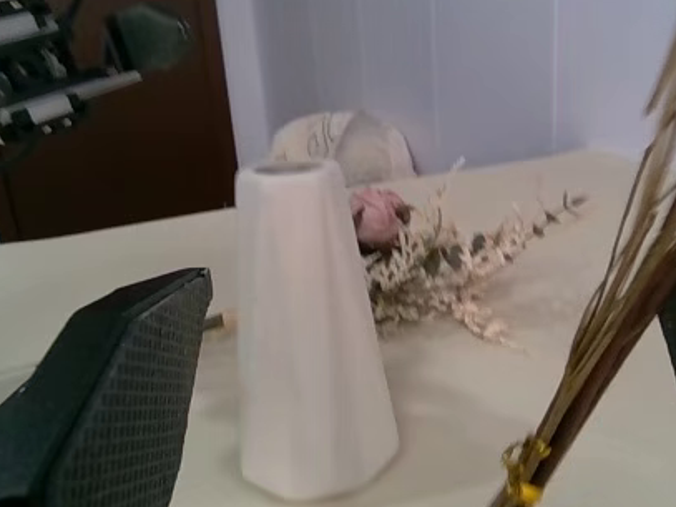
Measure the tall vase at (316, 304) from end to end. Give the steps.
Real size ≈ 15.0 cm
Edges: (314, 163), (320, 497)
Apparent size = sqrt((320 - 314)^2 + (497 - 163)^2) = 334 px
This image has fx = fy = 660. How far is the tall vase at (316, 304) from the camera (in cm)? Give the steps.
Depth = focal length * real size / apparent size = 660 * 15.0 / 334 = 29.6 cm
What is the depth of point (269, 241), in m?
0.272
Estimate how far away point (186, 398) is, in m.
0.092
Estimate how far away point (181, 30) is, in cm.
27.5
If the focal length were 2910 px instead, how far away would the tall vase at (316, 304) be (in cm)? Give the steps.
Depth = focal length * real size / apparent size = 2910 * 15.0 / 334 = 130.7 cm
